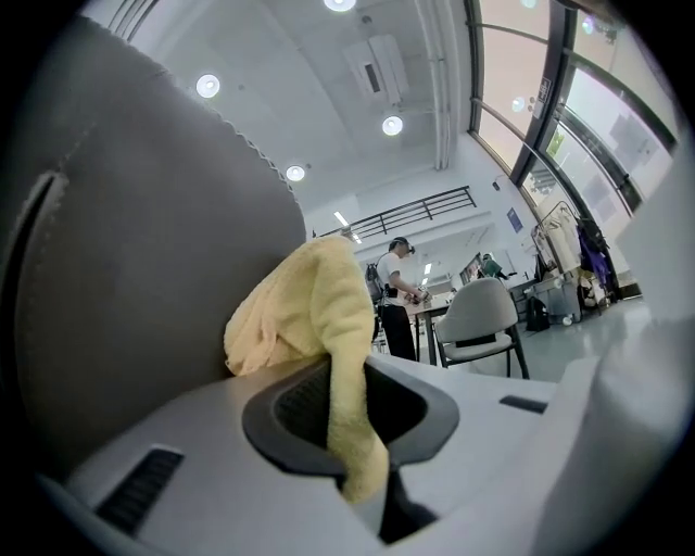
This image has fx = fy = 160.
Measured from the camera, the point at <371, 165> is 18.0 ft away.
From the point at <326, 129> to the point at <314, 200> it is 9.3 ft.
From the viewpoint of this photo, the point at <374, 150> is 16.5 ft away.
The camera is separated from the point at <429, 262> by 19.2 ft.
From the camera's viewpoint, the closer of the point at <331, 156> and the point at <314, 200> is the point at <331, 156>.
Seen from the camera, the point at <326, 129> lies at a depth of 13.7 ft.
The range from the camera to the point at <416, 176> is 16.5 ft.
